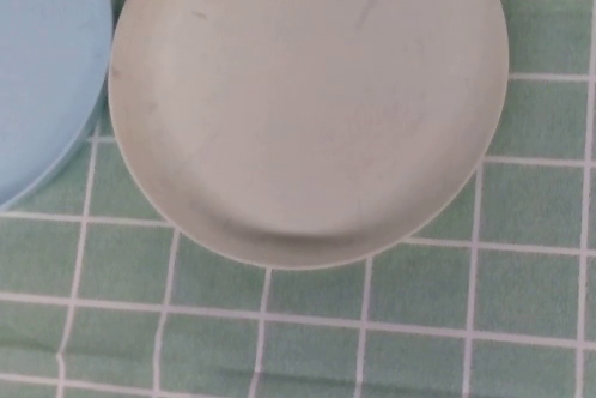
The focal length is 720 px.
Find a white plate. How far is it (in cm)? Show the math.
Location: (309, 72)
Edges: (109, 89), (505, 89)
Size in the image = 505 - 109 = 396 px
True size: about 19.2 cm
Distance = focal length * true size / size in the image = 720 * 19.2 / 396 = 34.9 cm
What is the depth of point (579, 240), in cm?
33.7
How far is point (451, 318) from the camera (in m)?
0.338
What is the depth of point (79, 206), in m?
0.371
